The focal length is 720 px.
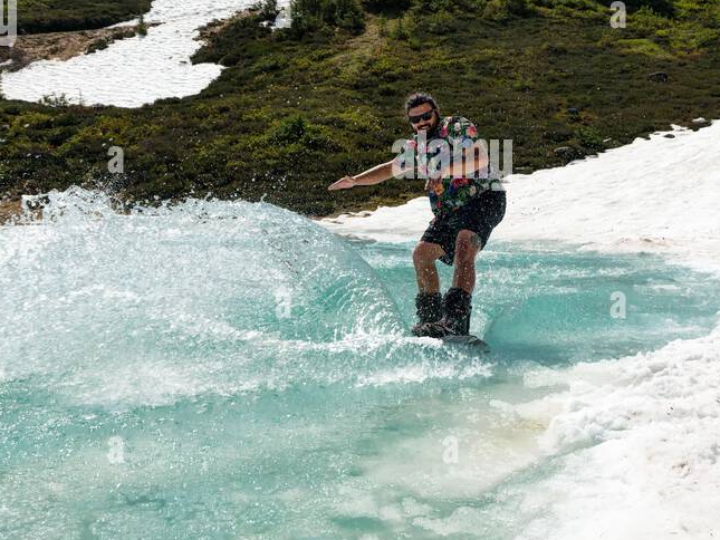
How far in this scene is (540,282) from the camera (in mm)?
9501

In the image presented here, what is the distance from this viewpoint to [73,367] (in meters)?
6.17

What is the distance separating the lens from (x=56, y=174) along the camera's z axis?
20.2 m

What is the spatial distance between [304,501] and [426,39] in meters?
31.6

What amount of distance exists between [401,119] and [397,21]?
13.5m

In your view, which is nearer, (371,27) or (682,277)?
(682,277)

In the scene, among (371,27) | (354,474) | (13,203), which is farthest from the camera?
(371,27)

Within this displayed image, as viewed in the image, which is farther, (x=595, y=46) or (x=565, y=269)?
(x=595, y=46)

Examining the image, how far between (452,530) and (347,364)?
8.88ft

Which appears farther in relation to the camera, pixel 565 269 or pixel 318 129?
pixel 318 129

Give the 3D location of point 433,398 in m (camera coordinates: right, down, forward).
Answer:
(0.56, 0.94, 5.36)

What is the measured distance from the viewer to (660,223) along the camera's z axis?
14082 millimetres

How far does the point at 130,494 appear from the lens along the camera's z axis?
405cm

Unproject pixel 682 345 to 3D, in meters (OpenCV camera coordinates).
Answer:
(2.81, 0.66, 6.02)

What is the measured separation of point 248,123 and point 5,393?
19.0 metres

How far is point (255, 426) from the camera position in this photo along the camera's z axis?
492cm

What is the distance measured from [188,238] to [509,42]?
26853 millimetres

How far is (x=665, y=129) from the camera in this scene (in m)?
21.7

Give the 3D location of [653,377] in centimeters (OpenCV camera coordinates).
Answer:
(223, 82, 529)

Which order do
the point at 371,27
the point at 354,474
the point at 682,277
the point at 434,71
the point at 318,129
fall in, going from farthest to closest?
the point at 371,27, the point at 434,71, the point at 318,129, the point at 682,277, the point at 354,474

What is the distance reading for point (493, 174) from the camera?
6.56 meters

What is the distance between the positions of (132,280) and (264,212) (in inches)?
114

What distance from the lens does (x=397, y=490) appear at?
4.00 meters
